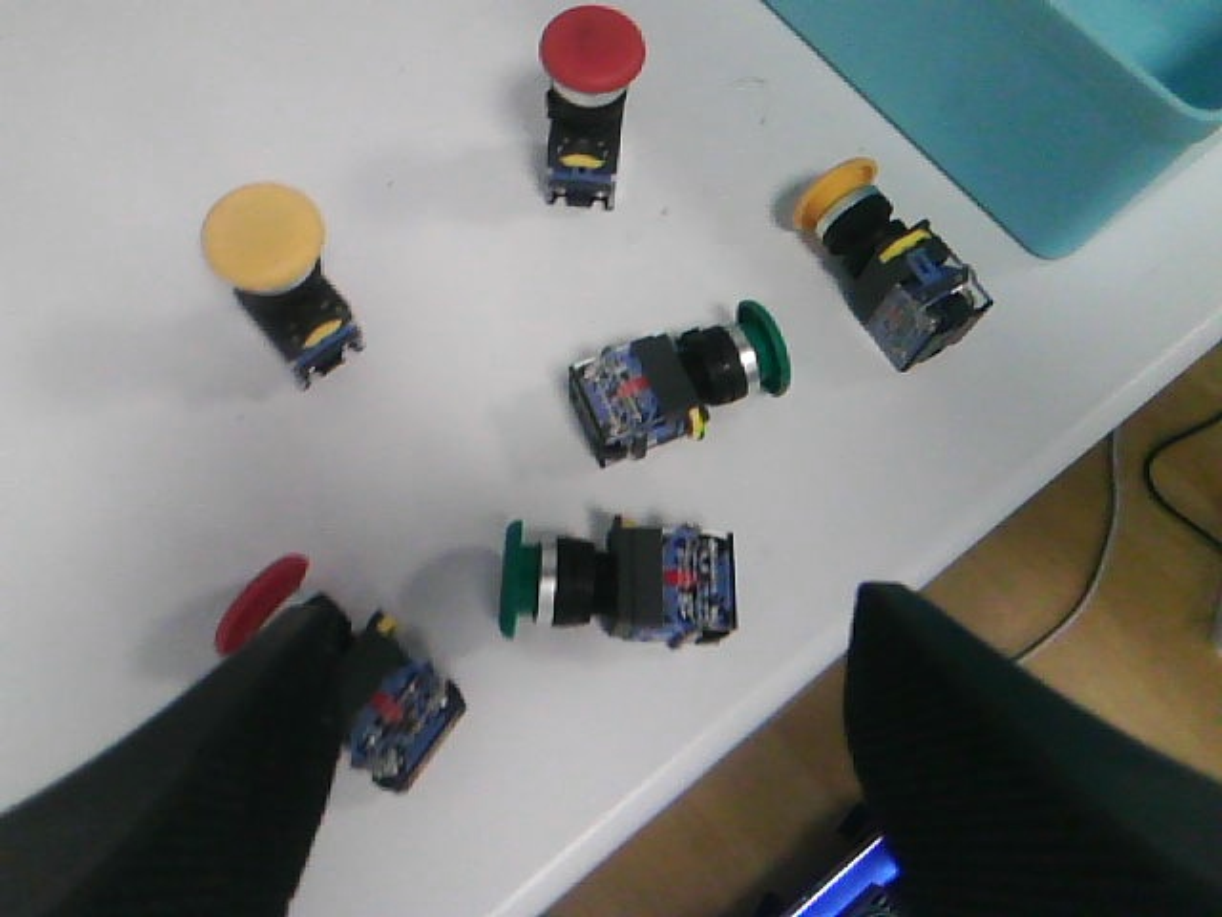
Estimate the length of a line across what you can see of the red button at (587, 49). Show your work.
Physical span ~ 3.8 cm
Edge pixels: (541, 49), (644, 49)
Apparent span = 644 - 541 = 103 px
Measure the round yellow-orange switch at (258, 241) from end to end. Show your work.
Physical span ~ 3.8 cm
Edge pixels: (222, 278), (305, 196)
Apparent span = sqrt((305 - 222)**2 + (278 - 196)**2) = 117 px
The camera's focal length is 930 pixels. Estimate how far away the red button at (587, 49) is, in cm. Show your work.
Depth = focal length * physical span / apparent span = 930 * 3.8 / 103 = 34.3 cm
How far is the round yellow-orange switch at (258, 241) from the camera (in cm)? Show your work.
Depth = focal length * physical span / apparent span = 930 * 3.8 / 117 = 30.2 cm
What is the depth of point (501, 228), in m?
0.397
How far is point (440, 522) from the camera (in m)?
0.344
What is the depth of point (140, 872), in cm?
6.7
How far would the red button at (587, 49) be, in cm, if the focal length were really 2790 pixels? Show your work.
Depth = focal length * physical span / apparent span = 2790 * 3.8 / 103 = 102.9 cm
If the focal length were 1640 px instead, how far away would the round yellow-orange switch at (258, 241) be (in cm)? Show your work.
Depth = focal length * physical span / apparent span = 1640 * 3.8 / 117 = 53.3 cm
